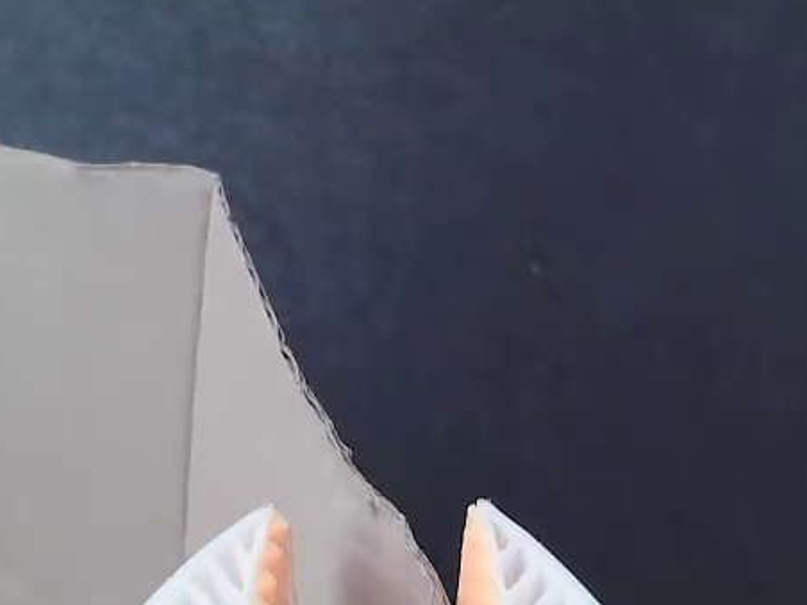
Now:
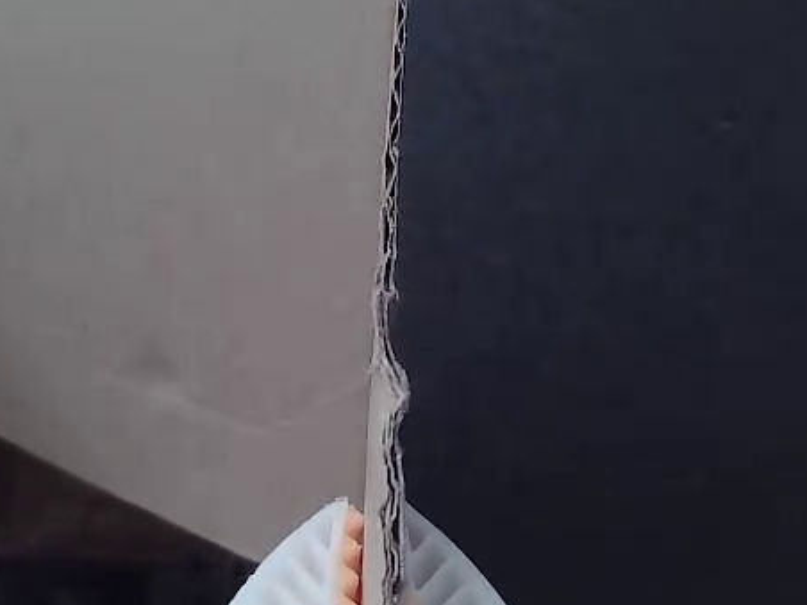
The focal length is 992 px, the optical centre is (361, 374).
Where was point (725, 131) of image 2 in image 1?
[528, 281]
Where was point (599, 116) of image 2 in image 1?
[401, 275]
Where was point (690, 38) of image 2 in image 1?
[494, 186]
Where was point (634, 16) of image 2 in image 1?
[438, 167]
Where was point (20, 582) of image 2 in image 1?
out of view
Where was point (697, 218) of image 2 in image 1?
[499, 373]
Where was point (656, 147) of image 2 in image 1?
[457, 303]
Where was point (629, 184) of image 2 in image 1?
[431, 344]
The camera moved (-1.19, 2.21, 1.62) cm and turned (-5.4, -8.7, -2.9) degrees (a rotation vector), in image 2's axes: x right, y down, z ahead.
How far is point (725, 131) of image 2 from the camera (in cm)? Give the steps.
Match in image 1: (528, 281)
Lens distortion: too large to triangulate
Depth by eye ≈ 28.9 cm
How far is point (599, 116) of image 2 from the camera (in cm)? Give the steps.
Match in image 1: (401, 275)
Lens distortion: too large to triangulate
Depth by eye ≈ 30.4 cm
